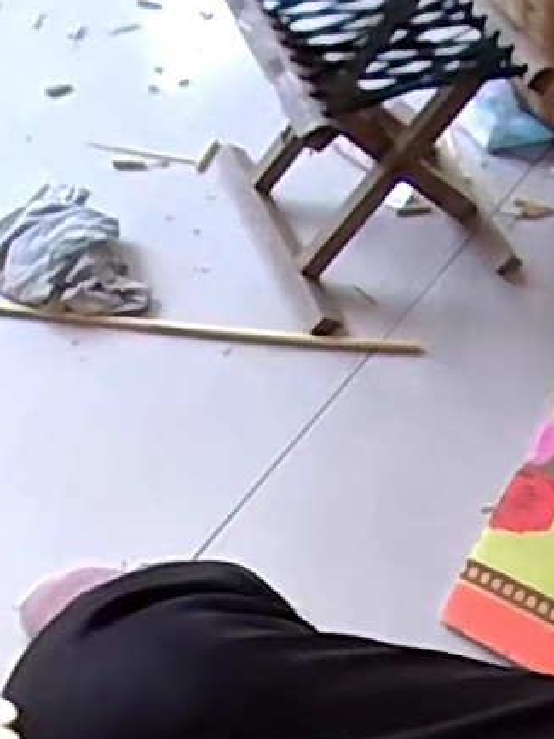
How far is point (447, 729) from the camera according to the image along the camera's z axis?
0.306 meters

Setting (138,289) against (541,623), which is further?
(138,289)

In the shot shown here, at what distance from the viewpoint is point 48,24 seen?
1217 millimetres

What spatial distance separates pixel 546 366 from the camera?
959mm

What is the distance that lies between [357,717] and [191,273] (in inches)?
28.35

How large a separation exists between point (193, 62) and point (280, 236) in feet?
1.060

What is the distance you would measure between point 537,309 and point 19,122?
2.005 ft

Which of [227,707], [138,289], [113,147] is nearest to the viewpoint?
[227,707]

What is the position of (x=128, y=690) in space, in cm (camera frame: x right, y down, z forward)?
(-4.4, 9.5, 30.0)

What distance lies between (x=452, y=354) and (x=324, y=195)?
24.5 cm

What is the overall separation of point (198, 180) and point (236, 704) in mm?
814

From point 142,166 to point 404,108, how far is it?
29.0 cm

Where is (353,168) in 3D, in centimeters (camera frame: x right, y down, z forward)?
(8.1, -21.3, 103.8)

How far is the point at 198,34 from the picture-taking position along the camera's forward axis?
1183 millimetres

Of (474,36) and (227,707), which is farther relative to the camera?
(474,36)

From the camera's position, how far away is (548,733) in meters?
0.313

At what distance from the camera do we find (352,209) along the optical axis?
0.910 meters

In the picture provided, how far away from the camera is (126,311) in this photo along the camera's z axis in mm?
947

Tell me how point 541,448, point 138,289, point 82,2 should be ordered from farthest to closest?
1. point 82,2
2. point 138,289
3. point 541,448

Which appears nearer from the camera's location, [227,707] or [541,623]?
[227,707]

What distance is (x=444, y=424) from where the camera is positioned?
37.16 inches

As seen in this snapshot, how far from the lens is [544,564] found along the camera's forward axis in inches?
30.56

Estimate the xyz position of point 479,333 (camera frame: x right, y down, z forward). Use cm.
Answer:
(19.8, -3.5, 95.1)
